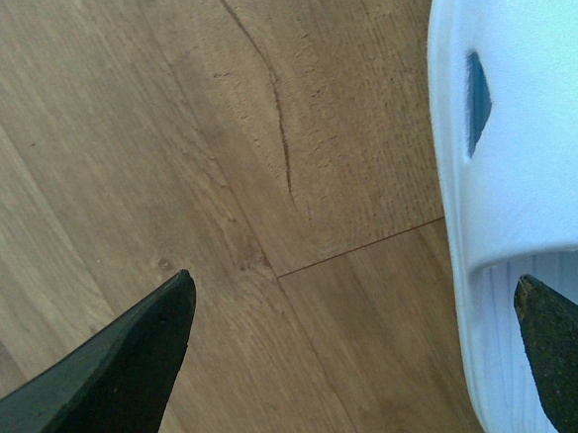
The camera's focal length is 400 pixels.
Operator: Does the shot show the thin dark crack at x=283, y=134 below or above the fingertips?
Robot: above
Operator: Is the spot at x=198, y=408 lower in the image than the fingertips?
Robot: yes
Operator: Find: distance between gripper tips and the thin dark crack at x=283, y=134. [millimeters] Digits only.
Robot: 79
